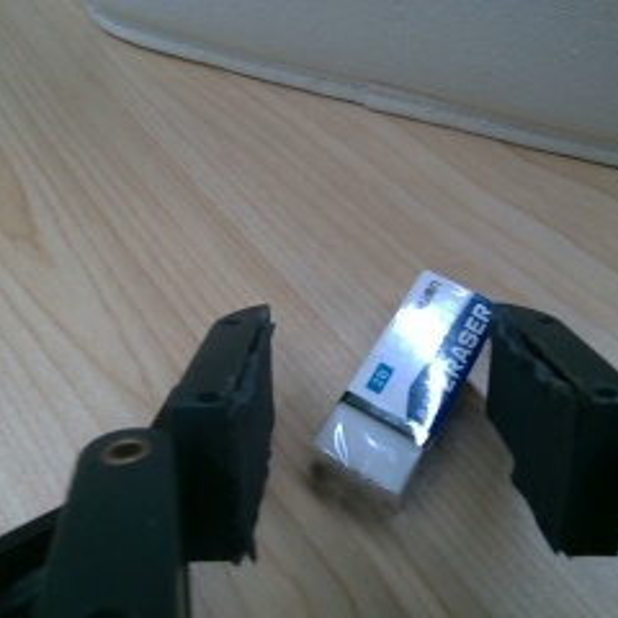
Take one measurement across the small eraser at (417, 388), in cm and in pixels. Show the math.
True size ≈ 1.7 cm
Opposite edges: (366, 359), (449, 406)
Apparent size = √((449 − 366)² + (406 − 359)²) = 95 px
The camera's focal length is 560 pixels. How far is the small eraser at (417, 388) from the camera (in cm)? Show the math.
Depth = focal length × true size / apparent size = 560 × 1.7 / 95 = 10.0 cm
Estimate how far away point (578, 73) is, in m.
0.13
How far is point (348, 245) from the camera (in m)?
0.13
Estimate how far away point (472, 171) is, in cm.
14.1
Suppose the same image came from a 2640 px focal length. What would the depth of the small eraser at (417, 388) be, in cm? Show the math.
Depth = focal length × true size / apparent size = 2640 × 1.7 / 95 = 47.2 cm
